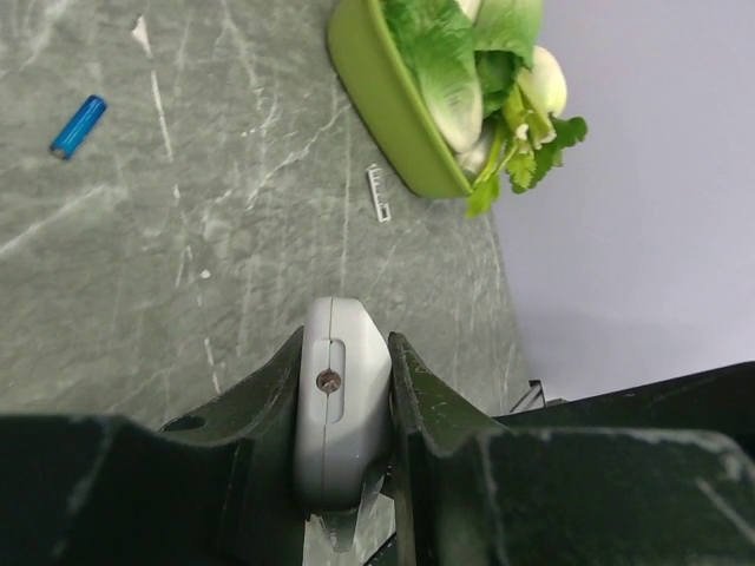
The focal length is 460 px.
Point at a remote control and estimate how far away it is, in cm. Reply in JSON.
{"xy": [360, 413], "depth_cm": 9.5}
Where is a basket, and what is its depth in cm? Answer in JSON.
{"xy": [380, 106], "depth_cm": 46.6}
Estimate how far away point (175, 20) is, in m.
0.32
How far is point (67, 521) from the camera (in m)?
0.03
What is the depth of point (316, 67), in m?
0.45
